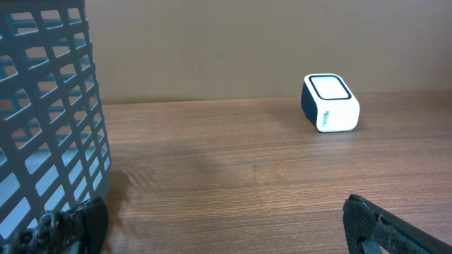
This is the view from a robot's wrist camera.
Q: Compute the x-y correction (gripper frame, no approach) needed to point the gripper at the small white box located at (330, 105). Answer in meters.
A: 0.201 right; 0.086 down
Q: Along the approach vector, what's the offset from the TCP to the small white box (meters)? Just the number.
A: 0.352
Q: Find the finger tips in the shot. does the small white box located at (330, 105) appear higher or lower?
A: higher
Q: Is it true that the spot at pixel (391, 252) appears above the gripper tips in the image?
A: no
